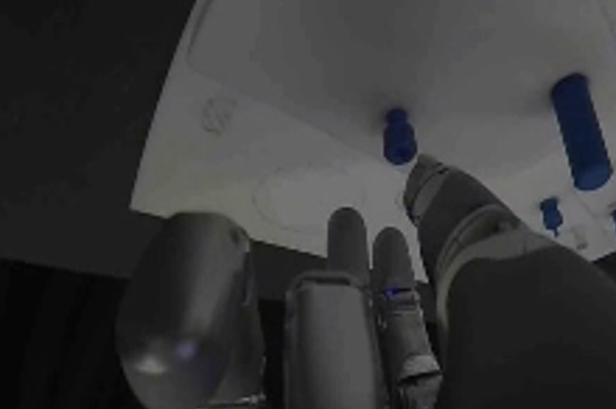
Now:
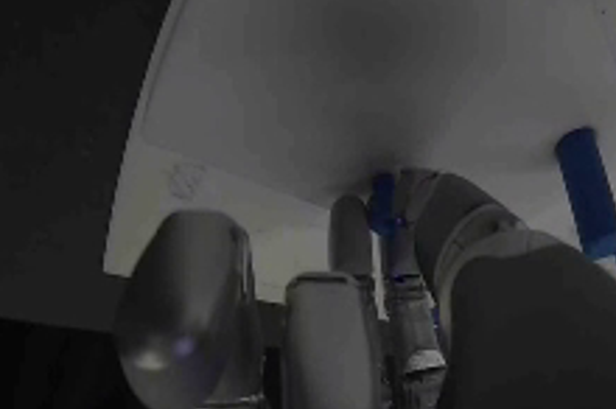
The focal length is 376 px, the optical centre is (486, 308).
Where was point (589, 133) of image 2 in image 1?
[581, 79]
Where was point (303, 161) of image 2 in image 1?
[328, 94]
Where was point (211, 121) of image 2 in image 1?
[250, 52]
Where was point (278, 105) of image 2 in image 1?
[310, 39]
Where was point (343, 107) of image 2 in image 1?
[365, 45]
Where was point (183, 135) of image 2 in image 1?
[224, 64]
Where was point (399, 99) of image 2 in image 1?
[413, 40]
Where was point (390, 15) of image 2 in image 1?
out of view
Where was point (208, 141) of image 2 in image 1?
[246, 71]
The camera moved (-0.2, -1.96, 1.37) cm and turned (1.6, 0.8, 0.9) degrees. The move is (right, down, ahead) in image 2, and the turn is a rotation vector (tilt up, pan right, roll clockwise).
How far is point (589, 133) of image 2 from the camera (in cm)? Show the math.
Match in image 1: (581, 79)
Lens distortion: too large to triangulate
Depth by eye ≈ 12.8 cm
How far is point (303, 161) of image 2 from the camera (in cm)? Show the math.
Match in image 1: (328, 94)
Lens distortion: too large to triangulate
Depth by eye ≈ 10.6 cm
